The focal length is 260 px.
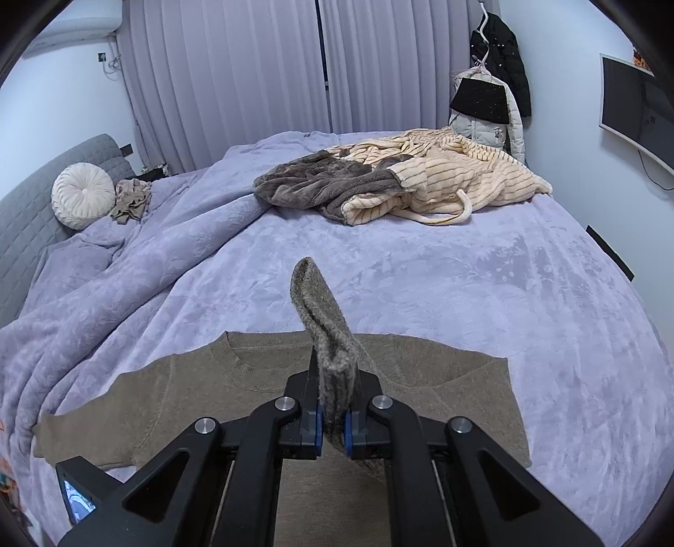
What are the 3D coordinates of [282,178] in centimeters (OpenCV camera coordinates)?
(-11.9, -28.0, 61.3)

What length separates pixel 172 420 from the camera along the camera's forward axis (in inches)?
10.74

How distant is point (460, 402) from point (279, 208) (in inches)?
24.02

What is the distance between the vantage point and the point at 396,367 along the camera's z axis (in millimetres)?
301

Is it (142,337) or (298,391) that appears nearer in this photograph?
(298,391)

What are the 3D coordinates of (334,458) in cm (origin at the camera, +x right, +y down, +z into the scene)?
(0.5, 18.4, 23.8)

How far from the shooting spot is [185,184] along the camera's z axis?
1.127 m

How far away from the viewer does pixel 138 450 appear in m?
0.230

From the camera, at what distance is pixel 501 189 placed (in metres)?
0.518

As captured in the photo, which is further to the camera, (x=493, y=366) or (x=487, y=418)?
(x=493, y=366)

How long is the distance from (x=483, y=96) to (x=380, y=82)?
67.5 centimetres

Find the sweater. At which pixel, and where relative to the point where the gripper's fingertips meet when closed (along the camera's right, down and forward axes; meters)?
(177, 391), offset (-0.219, 0.113, 0.176)

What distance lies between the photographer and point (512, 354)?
0.940 feet

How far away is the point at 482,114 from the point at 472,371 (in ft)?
5.497

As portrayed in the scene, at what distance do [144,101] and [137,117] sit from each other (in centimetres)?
15.2

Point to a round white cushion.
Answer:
[82, 194]

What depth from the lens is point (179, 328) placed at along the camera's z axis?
39.0cm

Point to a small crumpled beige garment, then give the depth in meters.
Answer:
(133, 200), 0.832 meters

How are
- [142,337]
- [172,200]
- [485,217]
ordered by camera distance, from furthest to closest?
[172,200]
[485,217]
[142,337]

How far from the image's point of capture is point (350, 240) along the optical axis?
502 mm
